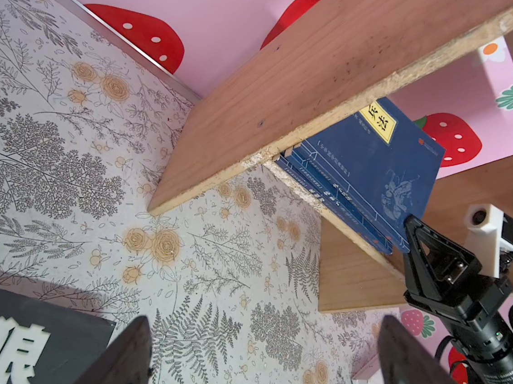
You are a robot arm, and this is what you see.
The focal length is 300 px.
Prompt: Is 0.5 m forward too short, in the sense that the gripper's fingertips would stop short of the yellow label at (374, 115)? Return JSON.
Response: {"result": false}

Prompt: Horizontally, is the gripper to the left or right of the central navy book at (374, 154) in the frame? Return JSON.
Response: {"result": "left"}

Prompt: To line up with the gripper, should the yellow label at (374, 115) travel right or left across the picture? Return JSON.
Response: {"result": "left"}

